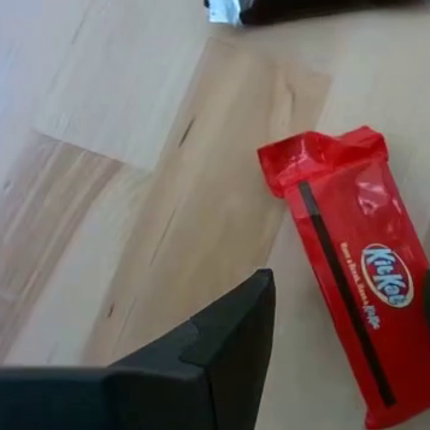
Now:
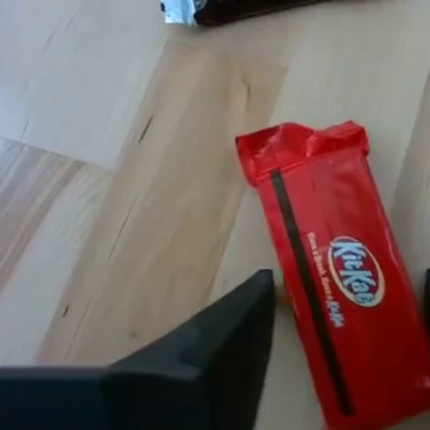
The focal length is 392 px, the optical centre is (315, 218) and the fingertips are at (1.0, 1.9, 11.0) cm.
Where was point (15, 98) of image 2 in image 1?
[42, 89]
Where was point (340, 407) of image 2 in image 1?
[381, 398]
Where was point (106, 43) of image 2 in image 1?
[143, 36]
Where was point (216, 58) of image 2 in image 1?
[260, 61]
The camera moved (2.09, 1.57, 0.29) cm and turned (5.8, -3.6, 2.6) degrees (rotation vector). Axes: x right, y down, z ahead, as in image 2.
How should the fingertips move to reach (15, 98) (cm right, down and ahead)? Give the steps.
Match in image 1: (42, 89)
Lens distortion: small
Corrected for the turn = (42, 89) rotated by (-5.8, 3.6, -2.6) degrees = (79, 147)
Parallax in x = 79 - 15 = 64 px
Pixels from centre = 79 - 315 = -236 px
Depth = (focal length * move right - pixels from centre * move ahead) / parallax = (392 * 2.09 - (-236) * 0.29) / 64 = (819.28 - (-68.44)) / 64 = 887.72 / 64 = 13.9 cm
Right of the camera ~ -10.8 cm
Down from the camera ~ -4.3 cm
From the fingertips = (right, down, depth) - fingertips = (-10.8, -4.3, 13.9) - (1.0, 1.9, 11.0) = (-11.8, -6.2, 2.9) cm
Between the fingers? no
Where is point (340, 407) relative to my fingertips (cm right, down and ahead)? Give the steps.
Match in image 1: (381, 398)
Lens distortion: small
Corrected for the turn = (381, 398) rotated by (-5.8, 3.6, -2.6) degrees = (421, 447)
Parallax in x = 421 - 340 = 81 px
Pixels from centre = 421 - 315 = 106 px
Depth = (focal length * move right - pixels from centre * move ahead) / parallax = (392 * 2.09 - 106 * 0.29) / 81 = (819.28 - 30.74) / 81 = 788.54 / 81 = 9.7 cm
Right of the camera = (x - centre x) * depth / focal length = (340 - 315) * 9.7 / 392 = 0.6 cm
Down from the camera = (y - centre y) * depth / focal length = (407 - 218) * 9.7 / 392 = 4.7 cm
From the fingertips = (right, down, depth) - fingertips = (0.6, 4.7, 9.7) - (1.0, 1.9, 11.0) = (-0.4, 2.8, -1.3) cm
Between the fingers? no
